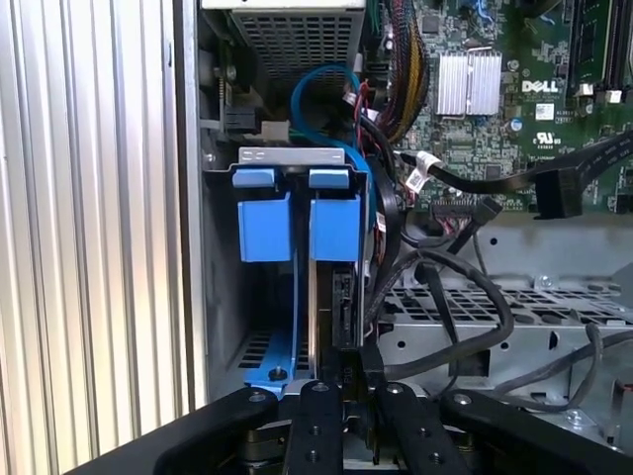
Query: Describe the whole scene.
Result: The inside of an open Dell computer case is seen from above, with a green circuit board at the upper right and a bay with blue plastic parts near the middle. Black cables and a bundle of colored wires run through the metal chassis. A ridged, shiny metallic surface fills the left side, and black gripper fingers come in from the bottom.
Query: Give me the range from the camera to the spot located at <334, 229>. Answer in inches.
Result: Close to 6.5 inches.
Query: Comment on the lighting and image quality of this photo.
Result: The photo is lit well enough to make out the parts, with bright reflections on the ridged metal at the left and darker shadows inside the case.
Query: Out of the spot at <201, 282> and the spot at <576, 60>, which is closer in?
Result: It looks like the spot at <201, 282> is nearer.
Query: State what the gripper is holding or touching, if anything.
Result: The gripper's black fingers reach toward the lower end of the drive bay area, but whether they are gripping anything is not clear.
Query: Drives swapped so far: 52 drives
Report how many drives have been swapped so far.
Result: 52 drives
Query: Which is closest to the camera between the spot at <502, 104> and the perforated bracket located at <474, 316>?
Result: The closer one is the perforated bracket located at <474, 316>.
